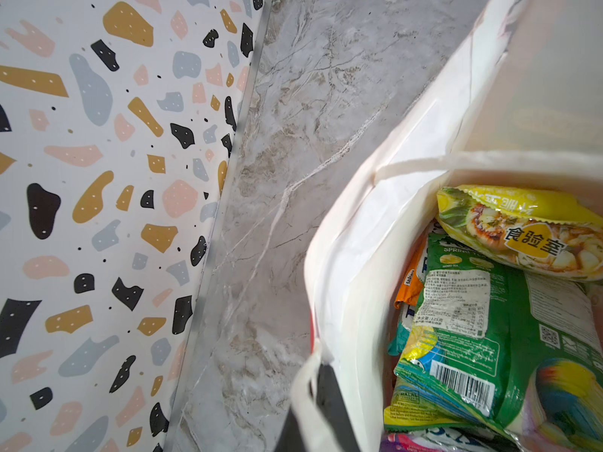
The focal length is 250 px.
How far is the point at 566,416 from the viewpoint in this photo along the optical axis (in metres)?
0.12

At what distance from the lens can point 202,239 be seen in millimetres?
461

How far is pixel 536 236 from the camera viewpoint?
0.14 m

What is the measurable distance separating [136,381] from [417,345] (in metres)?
0.41

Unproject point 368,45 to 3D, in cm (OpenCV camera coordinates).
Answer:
(11.1, -27.4, 41.2)

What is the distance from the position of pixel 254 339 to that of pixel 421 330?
269 mm

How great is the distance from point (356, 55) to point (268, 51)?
0.18 m

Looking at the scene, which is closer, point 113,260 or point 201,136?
point 113,260

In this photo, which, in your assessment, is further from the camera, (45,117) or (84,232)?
(84,232)

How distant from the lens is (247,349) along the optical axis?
36.3 cm

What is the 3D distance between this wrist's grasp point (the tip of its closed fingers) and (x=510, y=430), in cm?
11.4

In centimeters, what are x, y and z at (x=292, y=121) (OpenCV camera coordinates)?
(-1.4, -16.5, 43.6)

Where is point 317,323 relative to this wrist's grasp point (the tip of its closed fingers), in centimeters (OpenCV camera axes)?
(-0.1, -1.5, 1.2)

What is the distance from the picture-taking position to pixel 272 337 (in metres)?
0.35

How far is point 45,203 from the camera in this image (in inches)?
11.05

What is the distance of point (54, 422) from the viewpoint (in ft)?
0.98

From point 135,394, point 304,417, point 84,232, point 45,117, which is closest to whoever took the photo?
point 304,417

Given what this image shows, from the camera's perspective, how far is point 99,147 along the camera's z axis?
1.048 ft

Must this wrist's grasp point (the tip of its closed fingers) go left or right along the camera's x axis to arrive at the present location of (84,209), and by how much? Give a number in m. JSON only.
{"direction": "left", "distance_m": 0.253}

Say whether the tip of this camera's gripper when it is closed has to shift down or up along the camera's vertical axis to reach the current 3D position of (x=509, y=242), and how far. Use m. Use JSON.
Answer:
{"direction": "up", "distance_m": 0.044}

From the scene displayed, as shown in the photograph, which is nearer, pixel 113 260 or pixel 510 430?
pixel 510 430

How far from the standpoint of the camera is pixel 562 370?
0.403ft

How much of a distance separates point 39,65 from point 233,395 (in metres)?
0.41

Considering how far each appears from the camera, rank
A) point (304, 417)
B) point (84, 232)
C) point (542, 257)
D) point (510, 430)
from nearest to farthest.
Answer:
point (304, 417), point (510, 430), point (542, 257), point (84, 232)

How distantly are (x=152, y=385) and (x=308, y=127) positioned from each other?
45.1 cm

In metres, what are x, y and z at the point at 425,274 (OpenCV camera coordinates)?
(0.091, 0.033, 0.177)

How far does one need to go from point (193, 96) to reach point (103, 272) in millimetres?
274
